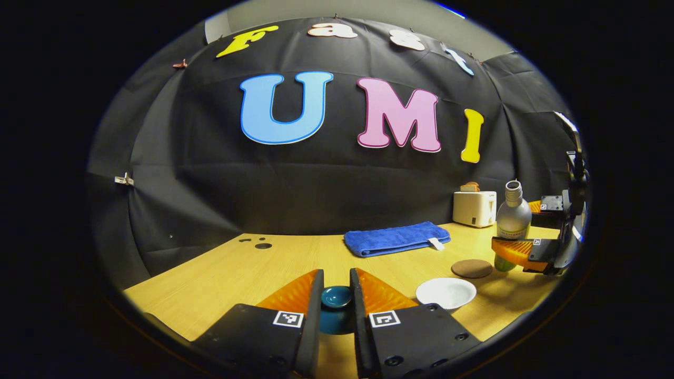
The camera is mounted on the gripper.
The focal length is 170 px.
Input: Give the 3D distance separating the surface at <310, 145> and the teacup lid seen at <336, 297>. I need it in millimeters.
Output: approx 518 mm
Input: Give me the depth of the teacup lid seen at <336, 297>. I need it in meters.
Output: The teacup lid seen at <336, 297> sits about 0.105 m away.
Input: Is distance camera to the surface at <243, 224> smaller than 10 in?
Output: No
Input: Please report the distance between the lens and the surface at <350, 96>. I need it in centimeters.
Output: 50.6 cm or so.
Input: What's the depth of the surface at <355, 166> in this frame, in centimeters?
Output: The camera is 57.8 cm from the surface at <355, 166>.
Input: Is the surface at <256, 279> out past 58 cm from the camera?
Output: No
